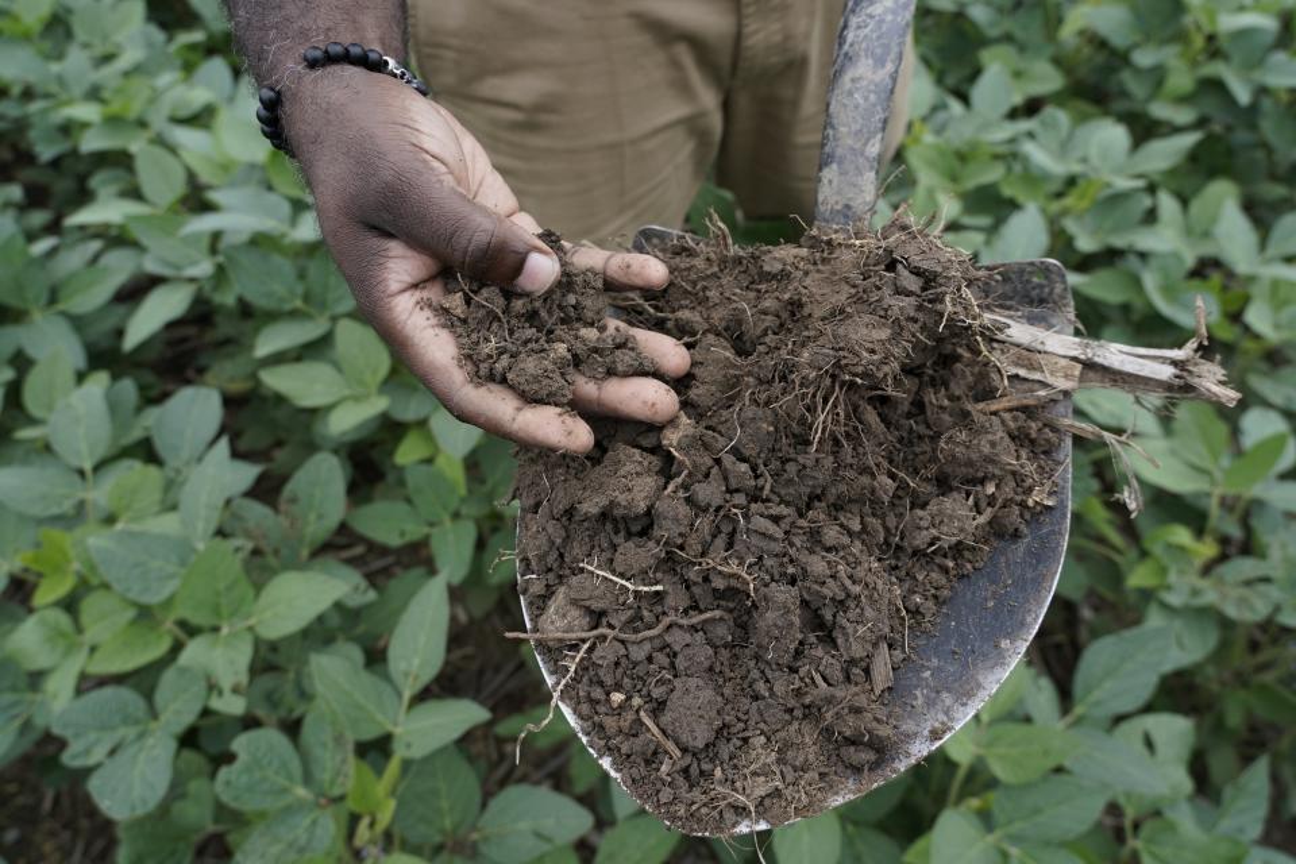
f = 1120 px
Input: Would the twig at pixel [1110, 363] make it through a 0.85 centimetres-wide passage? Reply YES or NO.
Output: NO.
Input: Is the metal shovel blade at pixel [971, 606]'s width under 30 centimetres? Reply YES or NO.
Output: YES.
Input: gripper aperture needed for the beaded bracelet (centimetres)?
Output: 6.6 centimetres.
